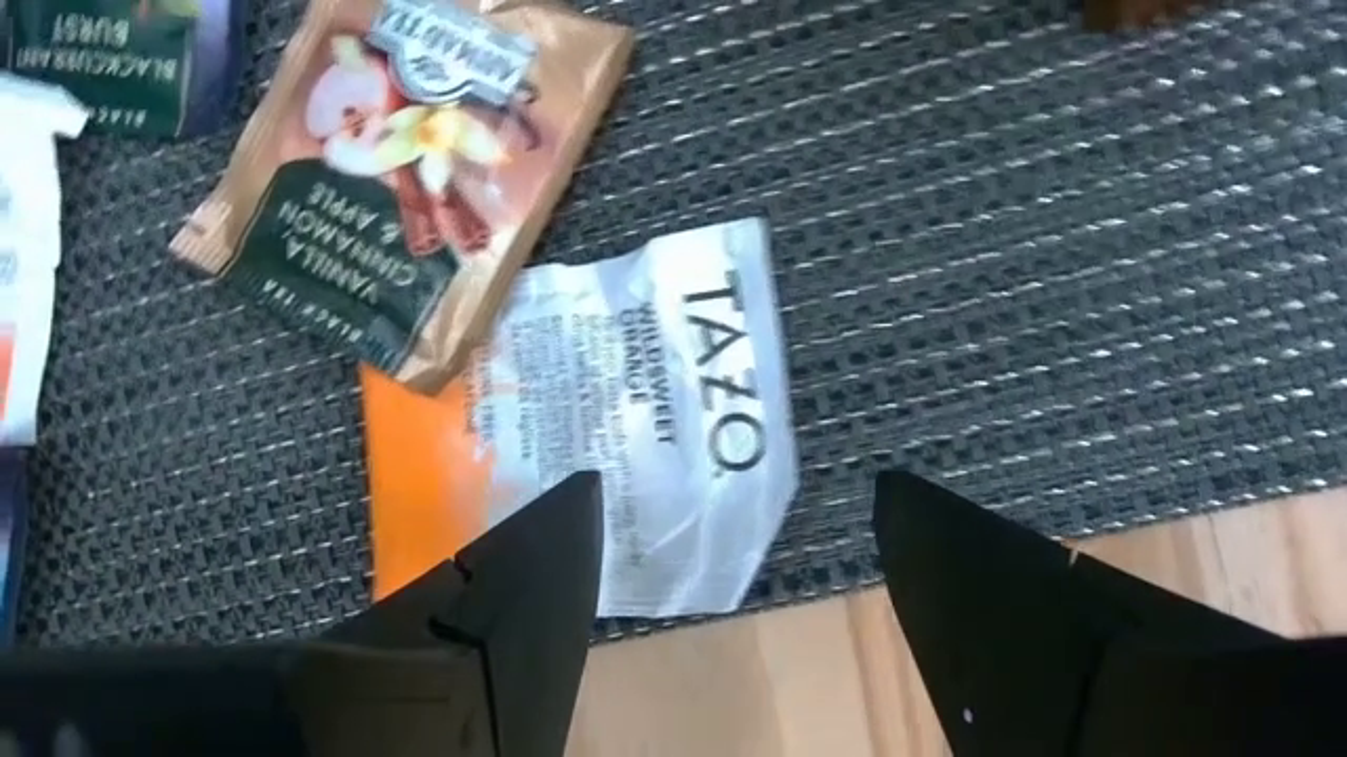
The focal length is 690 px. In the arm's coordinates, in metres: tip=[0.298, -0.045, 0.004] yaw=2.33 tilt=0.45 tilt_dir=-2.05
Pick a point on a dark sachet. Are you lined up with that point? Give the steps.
Dark sachet: at (142, 55)
Spot straight below the gripper: (754, 488)
Error right in the picture ≈ -0.125 m
Error up in the picture ≈ 0.085 m
Picture right, in the arm's axes = (cos(yaw), sin(yaw)) = (cos(2.33), sin(2.33)) = (-0.688, 0.725)
Picture up, in the arm's axes = (-sin(yaw), cos(yaw)) = (-0.725, -0.688)
Move = error right × picture right + error up × picture up = -0.125 × (-0.688, 0.725) + 0.085 × (-0.725, -0.688) = (0.024, -0.149) m
Target = tip + move = (0.298, -0.045) + (0.024, -0.149) = (0.322, -0.194) m
Distance to move = √(0.024² + (-0.149)²) = 0.151 m
Lined up (within 0.02 m)? 0.151 ≥ 0.02, so no
